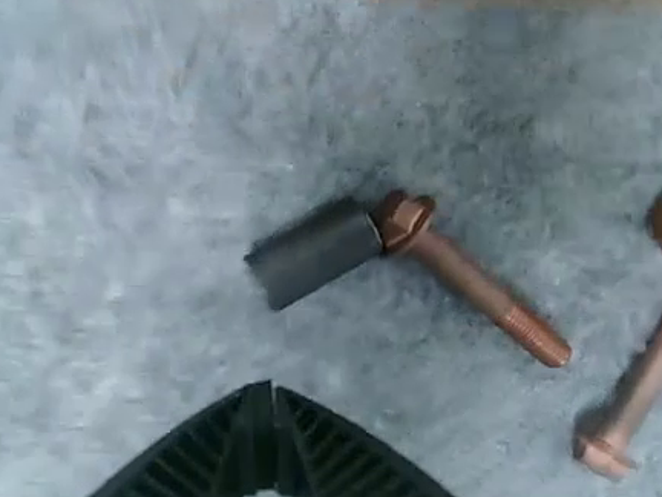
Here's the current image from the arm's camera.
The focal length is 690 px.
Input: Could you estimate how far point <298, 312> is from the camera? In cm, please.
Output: 19.9 centimetres.
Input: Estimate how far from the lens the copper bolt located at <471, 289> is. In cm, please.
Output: 19.8 centimetres.
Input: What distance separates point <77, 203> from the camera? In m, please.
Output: 0.183 metres.
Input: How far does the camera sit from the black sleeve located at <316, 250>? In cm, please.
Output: 18.1 centimetres.
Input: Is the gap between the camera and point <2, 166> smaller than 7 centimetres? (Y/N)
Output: N.
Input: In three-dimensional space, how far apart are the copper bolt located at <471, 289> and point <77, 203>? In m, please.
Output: 0.111 metres.
